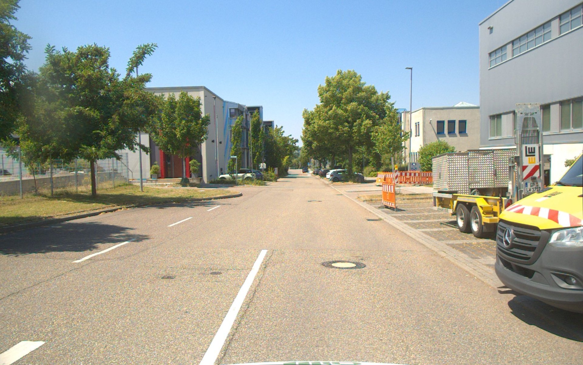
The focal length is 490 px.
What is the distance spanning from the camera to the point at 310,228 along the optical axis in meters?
14.2

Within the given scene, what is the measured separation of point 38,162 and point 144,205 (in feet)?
16.4

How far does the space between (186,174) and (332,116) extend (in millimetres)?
15603

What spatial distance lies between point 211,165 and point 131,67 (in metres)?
31.1

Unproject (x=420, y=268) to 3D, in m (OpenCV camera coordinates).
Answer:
(2.13, 1.45, 8.43)

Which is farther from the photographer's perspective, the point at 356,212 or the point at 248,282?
the point at 356,212

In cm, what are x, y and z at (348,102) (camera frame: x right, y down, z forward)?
(543, -765, 5115)

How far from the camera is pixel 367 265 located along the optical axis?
8.71 m

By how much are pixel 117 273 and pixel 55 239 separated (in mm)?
4661

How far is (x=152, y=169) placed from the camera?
51.0 metres

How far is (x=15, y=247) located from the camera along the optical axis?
10.2 meters

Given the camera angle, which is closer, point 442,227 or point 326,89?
point 442,227

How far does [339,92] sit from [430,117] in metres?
11.9

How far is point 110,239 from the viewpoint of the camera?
1152cm

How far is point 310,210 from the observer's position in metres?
20.8

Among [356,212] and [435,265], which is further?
[356,212]

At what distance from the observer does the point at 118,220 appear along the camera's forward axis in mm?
16316

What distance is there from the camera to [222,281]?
23.7ft

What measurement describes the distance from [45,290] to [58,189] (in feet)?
61.2

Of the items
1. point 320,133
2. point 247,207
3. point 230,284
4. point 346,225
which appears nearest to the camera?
point 230,284

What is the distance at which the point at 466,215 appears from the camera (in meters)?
12.7

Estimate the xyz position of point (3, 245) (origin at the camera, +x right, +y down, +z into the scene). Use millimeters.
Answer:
(-6190, 1325, 10359)

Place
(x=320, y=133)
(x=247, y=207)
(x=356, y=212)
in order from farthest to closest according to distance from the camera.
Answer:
(x=320, y=133), (x=247, y=207), (x=356, y=212)
